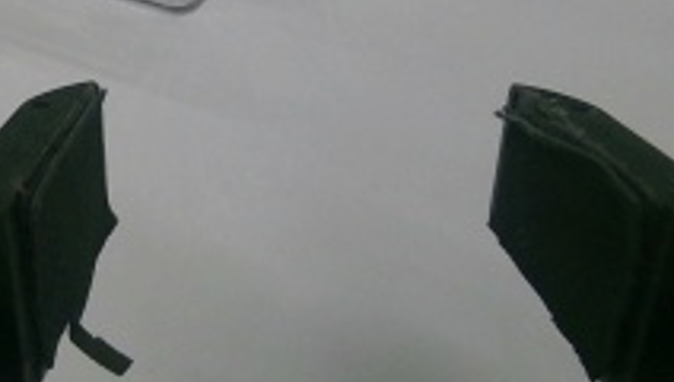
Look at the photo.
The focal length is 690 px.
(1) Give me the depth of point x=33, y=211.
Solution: around 0.070 m
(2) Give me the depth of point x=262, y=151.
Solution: around 0.207 m
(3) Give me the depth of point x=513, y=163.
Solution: around 0.101 m
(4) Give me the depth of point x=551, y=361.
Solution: around 0.173 m
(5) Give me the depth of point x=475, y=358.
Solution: around 0.173 m
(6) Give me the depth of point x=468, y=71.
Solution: around 0.232 m
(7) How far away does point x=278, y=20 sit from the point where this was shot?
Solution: around 0.245 m
